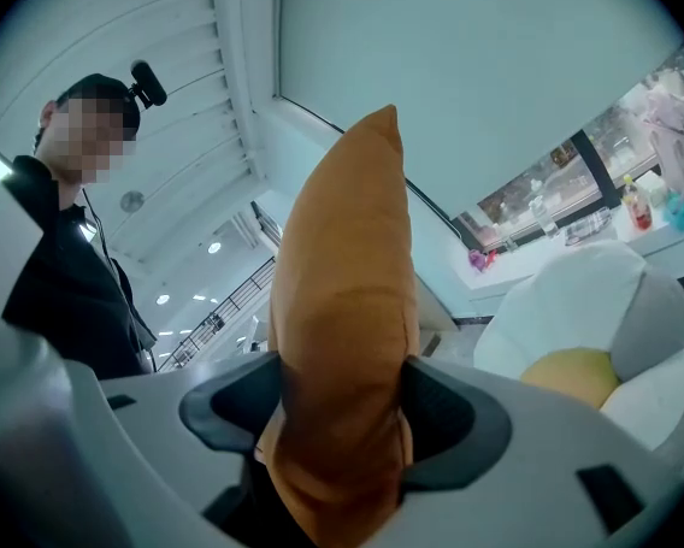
I'd like to know which is nearer the camera: point (x=183, y=205) or point (x=453, y=257).
a: point (x=453, y=257)
b: point (x=183, y=205)
a
depth check: point (x=355, y=223) beyond point (x=436, y=222)?
a: Yes
b: No
b
How far away does point (x=337, y=372) sit from the point where this was shot?
a: 77mm
b: 167mm
a
Can you tell how far point (x=279, y=194) is from the camera?
a: 1278mm
b: 2334mm
b
Give the depth of point (x=208, y=212) relative to the camera.
a: 1995mm
b: 3392mm
c: 1173mm
a
